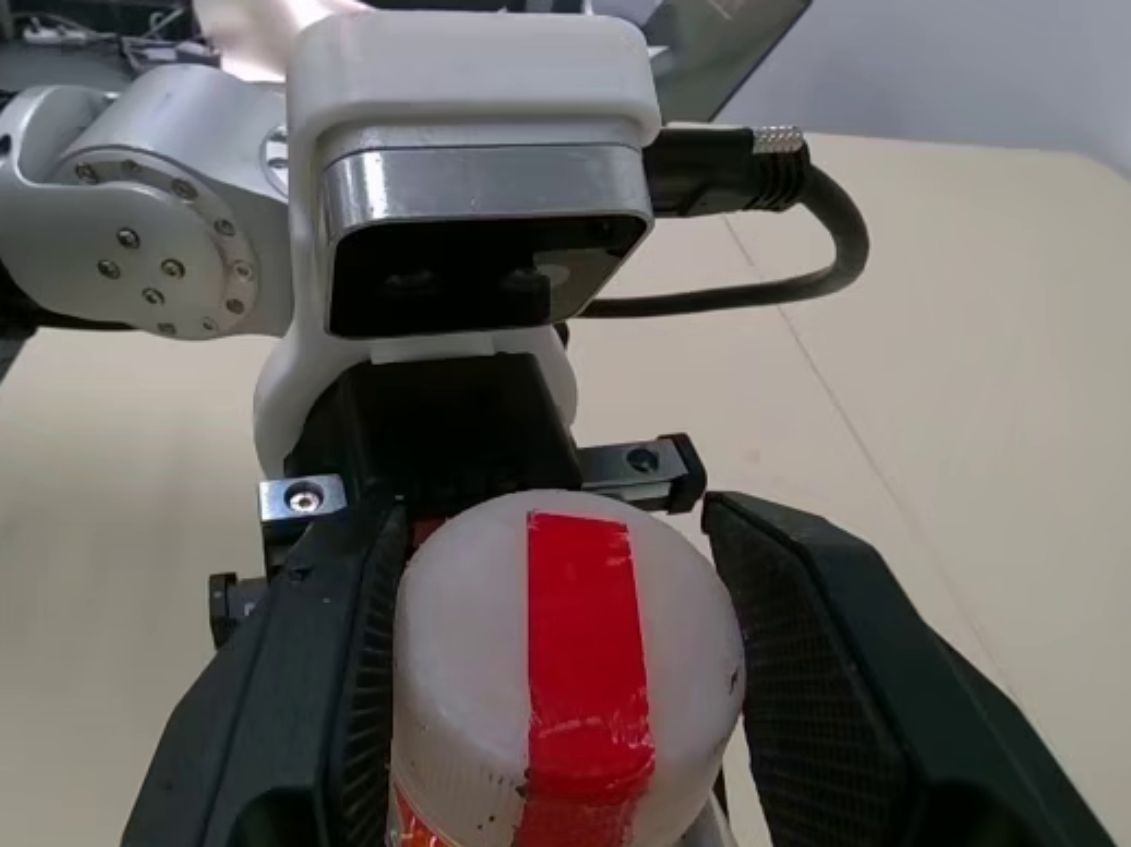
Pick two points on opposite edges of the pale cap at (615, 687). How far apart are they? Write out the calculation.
Physical size ≈ 3.2 cm
Edge pixels: (397, 681), (744, 691)
Size in the image = sqrt((744 - 397)^2 + (691 - 681)^2) = 347 px
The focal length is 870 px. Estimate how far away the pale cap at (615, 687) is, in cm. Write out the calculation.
Depth = focal length * physical size / size in the image = 870 * 3.2 / 347 = 8.0 cm
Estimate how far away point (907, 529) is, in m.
0.363
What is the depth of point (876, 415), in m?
0.419
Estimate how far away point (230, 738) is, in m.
0.062
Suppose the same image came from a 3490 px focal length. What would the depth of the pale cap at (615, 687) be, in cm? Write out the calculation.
Depth = focal length * physical size / size in the image = 3490 * 3.2 / 347 = 32.2 cm
